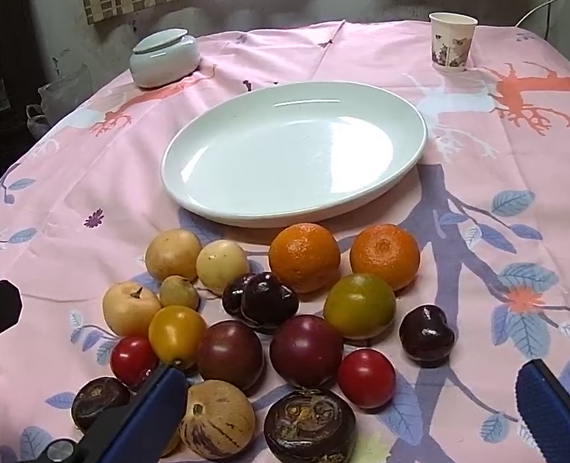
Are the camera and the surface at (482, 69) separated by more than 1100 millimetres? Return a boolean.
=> false
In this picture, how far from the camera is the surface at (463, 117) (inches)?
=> 16.0 inches or so.
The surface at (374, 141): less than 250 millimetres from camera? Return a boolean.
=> false
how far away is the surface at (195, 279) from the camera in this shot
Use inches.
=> It's roughly 11.4 inches from the lens.
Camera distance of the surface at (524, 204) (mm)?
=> Roughly 284 millimetres.
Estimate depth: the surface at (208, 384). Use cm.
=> Roughly 19.1 centimetres from the viewpoint.
